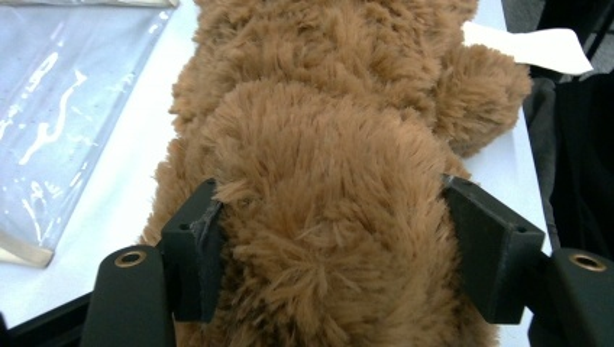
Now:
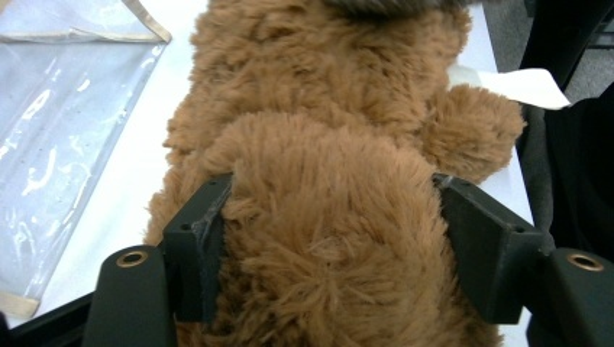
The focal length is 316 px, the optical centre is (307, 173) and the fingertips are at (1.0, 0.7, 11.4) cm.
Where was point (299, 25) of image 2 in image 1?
out of view
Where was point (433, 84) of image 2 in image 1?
[447, 40]
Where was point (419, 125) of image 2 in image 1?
[431, 83]
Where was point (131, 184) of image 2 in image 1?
[139, 145]
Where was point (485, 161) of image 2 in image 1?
[497, 123]
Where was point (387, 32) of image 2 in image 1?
out of view
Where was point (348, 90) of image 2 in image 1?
[355, 46]
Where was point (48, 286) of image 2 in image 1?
[61, 239]
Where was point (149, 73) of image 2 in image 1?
[157, 36]
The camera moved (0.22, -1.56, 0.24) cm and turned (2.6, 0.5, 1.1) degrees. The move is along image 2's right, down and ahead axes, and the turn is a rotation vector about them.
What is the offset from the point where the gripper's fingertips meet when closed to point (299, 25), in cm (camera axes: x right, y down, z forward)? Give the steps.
Match in image 1: out of view, so can't triangulate
Depth ≈ 12.0 cm
Right of the camera = (x - centre x) × depth / focal length = (299 - 307) × 12.0 / 316 = -0.3 cm
Down from the camera = (y - centre y) × depth / focal length = (25 - 173) × 12.0 / 316 = -5.6 cm
Offset = (right, down, depth) - fingertips = (-0.3, -5.6, 12.0) - (1.0, 0.7, 11.4) = (-1.3, -6.3, 0.6) cm
Between the fingers? no
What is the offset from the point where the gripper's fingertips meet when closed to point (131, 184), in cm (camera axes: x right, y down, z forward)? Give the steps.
Match in image 1: (139, 145)
Lens distortion: small
With the camera's turn undone = (139, 145) rotated by (-2.6, -0.5, -1.1) degrees = (136, 163)
Parallax in y = 163 - 184 = -21 px
Pixels from centre = 163 - 173 = -10 px
Depth = (focal length × move down - pixels from centre × move ahead) / parallax = (316 × (-1.56) - (-10) × 0.24) / (-21) = (-492.96 - (-2.4)) / (-21) = -490.56 / (-21) = 23.4 cm
Right of the camera ≈ -13.2 cm
Down from the camera ≈ 0.8 cm
Offset = (right, down, depth) - fingertips = (-13.2, 0.8, 23.4) - (1.0, 0.7, 11.4) = (-14.2, 0.1, 12.0) cm
Between the fingers? no
